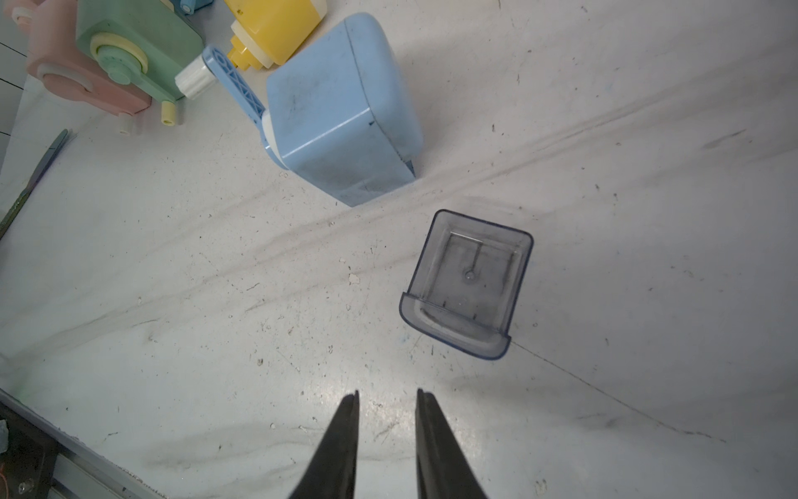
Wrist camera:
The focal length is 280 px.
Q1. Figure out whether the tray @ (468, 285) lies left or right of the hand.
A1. Pretty sure it's right.

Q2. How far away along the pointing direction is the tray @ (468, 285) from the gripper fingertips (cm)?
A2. Looks like 7.9 cm.

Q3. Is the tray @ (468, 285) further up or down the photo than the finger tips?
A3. The tray @ (468, 285) is further up in the photo.

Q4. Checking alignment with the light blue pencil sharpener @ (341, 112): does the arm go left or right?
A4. For the light blue pencil sharpener @ (341, 112), it's left.

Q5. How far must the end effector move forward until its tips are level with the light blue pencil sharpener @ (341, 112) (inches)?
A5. 2.8 in.

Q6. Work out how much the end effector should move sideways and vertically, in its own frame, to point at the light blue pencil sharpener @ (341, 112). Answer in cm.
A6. The alignment correction needed for the light blue pencil sharpener @ (341, 112) in gripper coordinates is 2.1 cm to the left and 8.3 cm up.

